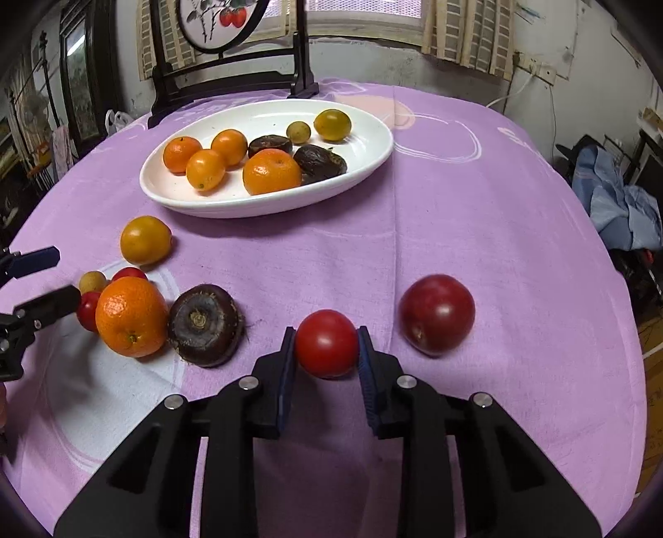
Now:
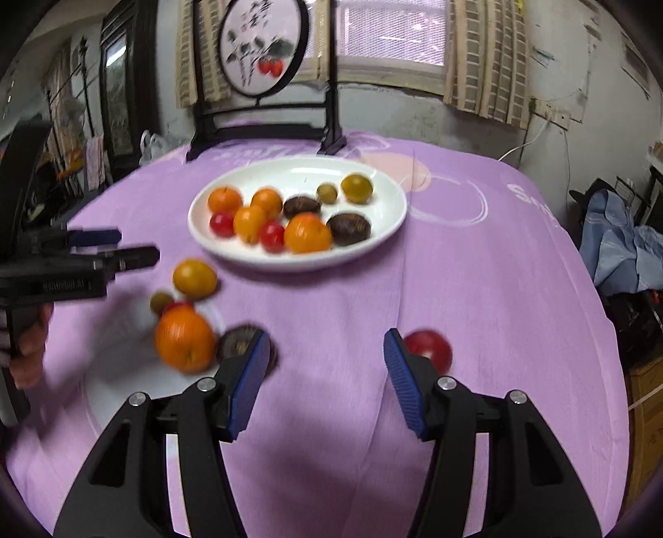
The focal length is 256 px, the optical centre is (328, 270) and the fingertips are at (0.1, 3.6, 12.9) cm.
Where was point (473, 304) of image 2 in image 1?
[483, 247]
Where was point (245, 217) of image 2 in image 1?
[199, 160]
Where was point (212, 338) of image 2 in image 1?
[163, 310]
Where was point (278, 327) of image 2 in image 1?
[245, 286]
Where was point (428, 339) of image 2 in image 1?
[442, 289]
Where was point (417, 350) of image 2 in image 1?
[431, 303]
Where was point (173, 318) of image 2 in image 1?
[112, 291]
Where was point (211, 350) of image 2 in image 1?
[162, 325]
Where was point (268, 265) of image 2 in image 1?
[228, 210]
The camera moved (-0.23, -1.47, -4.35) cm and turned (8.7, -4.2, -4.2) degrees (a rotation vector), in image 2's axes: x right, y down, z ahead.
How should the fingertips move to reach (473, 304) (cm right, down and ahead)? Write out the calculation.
Match in image 1: (483, 247)
Lens distortion: noticeable, but triangulation still works here
Without the rotation = (483, 247) rotated by (-8.7, 4.2, 4.2) degrees = (510, 298)
Shift in x = 510 - 473 = 37 px
Pixels from centre = 510 - 328 = 182 px
Depth = (focal length · move right - pixels from centre · move ahead) / shift = (256 · (-0.23) - 182 · (-4.35)) / 37 = (-58.88 - (-791.7)) / 37 = 732.82 / 37 = 19.8 cm
Right of the camera ≈ 12.7 cm
Down from the camera ≈ 3.0 cm
From the fingertips = (right, down, depth) - fingertips = (12.7, 3.0, 19.8) - (0.1, 3.6, 12.9) = (12.6, -0.6, 6.9) cm
Between the fingers? no
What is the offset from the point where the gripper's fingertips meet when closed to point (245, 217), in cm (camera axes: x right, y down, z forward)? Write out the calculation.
Match in image 1: (199, 160)
Lens distortion: too large to triangulate
Estimated depth ≈ 24.2 cm
Right of the camera ≈ -8.3 cm
Down from the camera ≈ -5.4 cm
From the fingertips = (right, down, depth) - fingertips = (-8.3, -5.4, 24.2) - (0.1, 3.6, 12.9) = (-8.4, -9.0, 11.3) cm
Between the fingers? no
